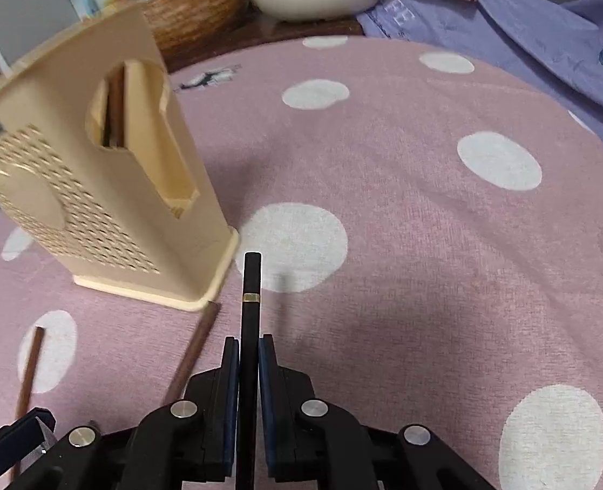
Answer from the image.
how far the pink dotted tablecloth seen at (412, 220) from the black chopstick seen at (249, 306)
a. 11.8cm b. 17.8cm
a

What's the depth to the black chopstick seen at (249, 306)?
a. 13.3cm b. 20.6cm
a

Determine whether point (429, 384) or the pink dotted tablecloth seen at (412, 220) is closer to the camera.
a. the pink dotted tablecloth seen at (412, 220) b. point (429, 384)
b

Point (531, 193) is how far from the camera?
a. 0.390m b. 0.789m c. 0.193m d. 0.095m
c

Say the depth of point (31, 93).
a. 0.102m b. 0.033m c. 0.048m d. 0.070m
d

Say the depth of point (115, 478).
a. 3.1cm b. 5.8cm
b

